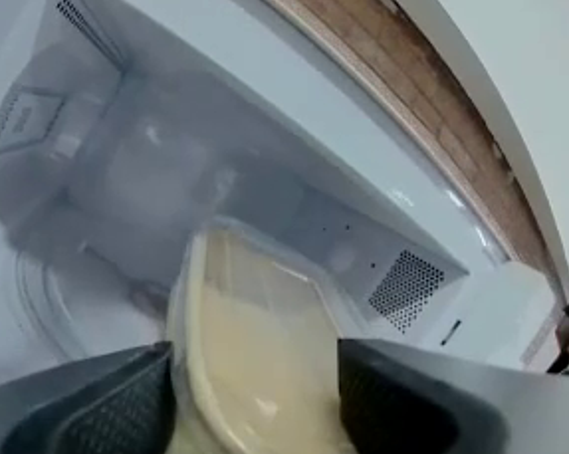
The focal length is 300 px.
**Question:** From the viewpoint of this shot, is the microwave near (127, 169) under 0.7 m away?
**Answer:** Yep.

**Question:** Estimate how far from the lens the spot at pixel (340, 4) is. Answer in m.
**Answer:** 0.528

**Question:** Taking 2 m as the threshold, is the spot at pixel (486, 189) beyond it from the camera?
**Answer:** Nope.

